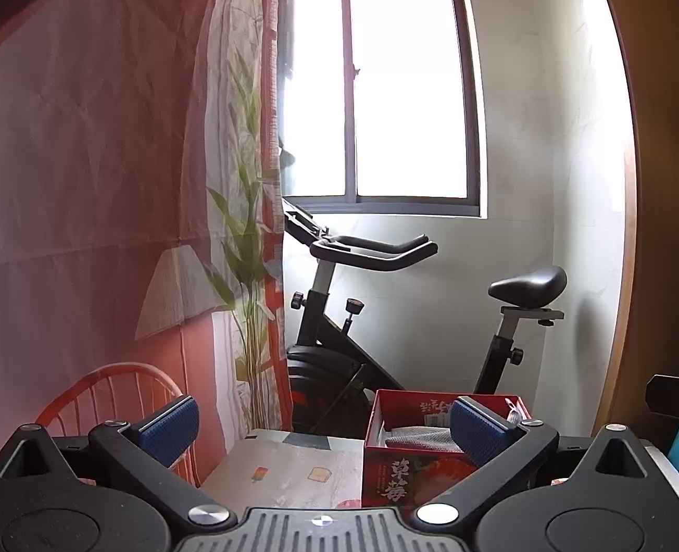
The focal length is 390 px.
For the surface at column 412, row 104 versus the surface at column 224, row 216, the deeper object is the surface at column 412, row 104.
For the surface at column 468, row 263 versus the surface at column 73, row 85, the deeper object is the surface at column 468, row 263.
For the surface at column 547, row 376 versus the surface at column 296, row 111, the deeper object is the surface at column 296, row 111.
